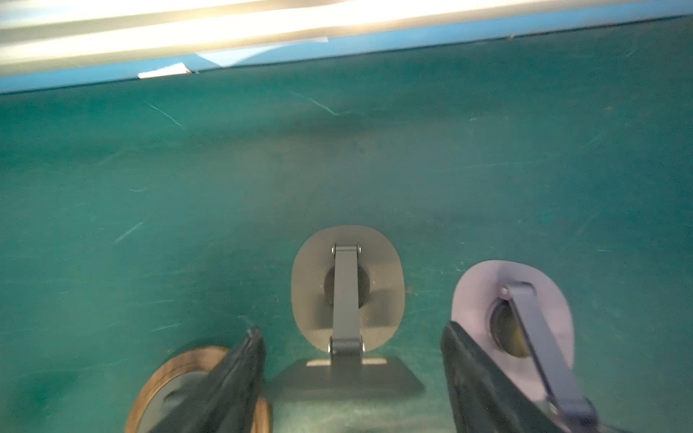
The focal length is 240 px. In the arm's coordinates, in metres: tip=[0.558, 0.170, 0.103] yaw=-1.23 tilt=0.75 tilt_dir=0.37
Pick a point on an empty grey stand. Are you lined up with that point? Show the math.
Empty grey stand: at (347, 300)
Spot straight below the gripper: (348, 317)
Error right in the picture: about -0.001 m
Error up in the picture: about 0.009 m
Picture right, in the arm's axes = (cos(yaw), sin(yaw)) = (cos(-1.23), sin(-1.23)) = (0.334, -0.942)
Picture up, in the arm's axes = (-sin(yaw), cos(yaw)) = (0.942, 0.334)
Move = error right * picture right + error up * picture up = -0.001 * (0.334, -0.942) + 0.009 * (0.942, 0.334) = (0.008, 0.004) m
New position = tip + move = (0.558, 0.170) + (0.008, 0.004) = (0.566, 0.174) m
Distance to move = sqrt(0.008^2 + 0.004^2) = 0.009 m
Lined up (within 0.02 m)? 0.009 < 0.02, so yes
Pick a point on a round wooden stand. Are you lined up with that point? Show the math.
Round wooden stand: at (174, 374)
Spot straight below the gripper: (348, 317)
Error right in the picture: about -0.115 m
Error up in the picture: about -0.035 m
Picture right, in the arm's axes = (cos(yaw), sin(yaw)) = (cos(-1.23), sin(-1.23)) = (0.334, -0.942)
Picture up, in the arm's axes = (-sin(yaw), cos(yaw)) = (0.942, 0.334)
Move = error right * picture right + error up * picture up = -0.115 * (0.334, -0.942) + (-0.035) * (0.942, 0.334) = (-0.071, 0.097) m
New position = tip + move = (0.558, 0.170) + (-0.071, 0.097) = (0.487, 0.267) m
Distance to move = sqrt((-0.071)^2 + 0.097^2) = 0.120 m
Lined up (within 0.02 m)? 0.120 >= 0.02, so no
